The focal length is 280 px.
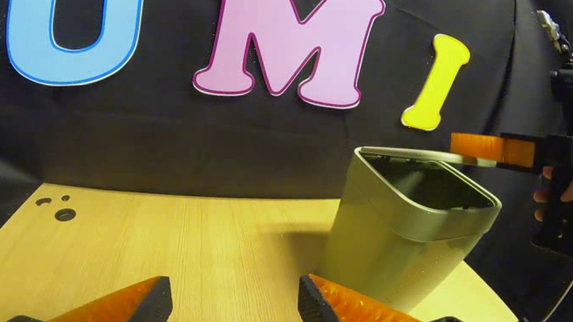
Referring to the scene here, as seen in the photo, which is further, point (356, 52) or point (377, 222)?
point (356, 52)

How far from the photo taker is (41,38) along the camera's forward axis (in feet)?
0.951

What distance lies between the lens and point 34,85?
0.341 metres

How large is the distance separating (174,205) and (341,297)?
0.562m

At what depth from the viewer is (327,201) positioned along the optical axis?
2.442 feet

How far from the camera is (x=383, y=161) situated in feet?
1.475

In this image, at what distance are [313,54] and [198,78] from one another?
0.747ft

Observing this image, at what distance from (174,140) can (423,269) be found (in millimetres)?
519

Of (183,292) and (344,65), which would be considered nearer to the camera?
(183,292)

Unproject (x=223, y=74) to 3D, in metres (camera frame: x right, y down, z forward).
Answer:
(-0.111, -0.182, 0.471)

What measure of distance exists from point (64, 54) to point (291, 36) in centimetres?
42.5

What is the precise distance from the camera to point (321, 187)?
701mm

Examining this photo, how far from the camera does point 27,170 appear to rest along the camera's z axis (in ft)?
1.445

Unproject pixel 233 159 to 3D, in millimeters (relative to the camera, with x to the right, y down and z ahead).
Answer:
(-117, -3, 593)

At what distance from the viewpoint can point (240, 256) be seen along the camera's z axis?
0.490 meters

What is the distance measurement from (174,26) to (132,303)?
0.468 meters

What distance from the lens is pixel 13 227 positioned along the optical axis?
0.344m

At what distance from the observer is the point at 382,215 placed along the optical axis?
1.036 ft

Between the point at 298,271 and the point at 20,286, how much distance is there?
0.512m

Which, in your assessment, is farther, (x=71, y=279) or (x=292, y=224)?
(x=292, y=224)

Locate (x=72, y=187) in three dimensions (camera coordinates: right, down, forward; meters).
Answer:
(-0.545, 0.082, 0.545)
